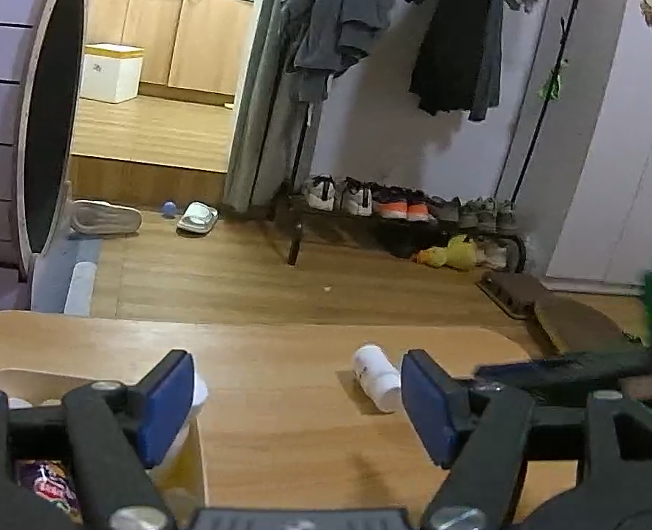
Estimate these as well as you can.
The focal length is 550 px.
Q1. Depth ordering question: the cream bin at x=188, y=464 in front of the point at x=164, y=245 relative to the camera?
A1. Yes

Q2. Judging from the image, how far is the clothes rack at x=459, y=35 from the cream bin at x=188, y=464? Answer in meters.
A2. My estimate is 1.73 m.

Q3. Depth reading at the clothes rack at x=459, y=35? Answer in meters.
A3. Depth: 1.67 m.

Q4. Depth to the point at x=267, y=167, please. Answer in meters.
A4. Roughly 2.03 m.

Q5. What's the z-distance of the point at x=154, y=89 from the camera? Answer in meters.
A5. 3.29 m, roughly.

Q6. Depth order question: does the point at x=52, y=22 come after the point at x=234, y=55 going away from the camera?
A6. No

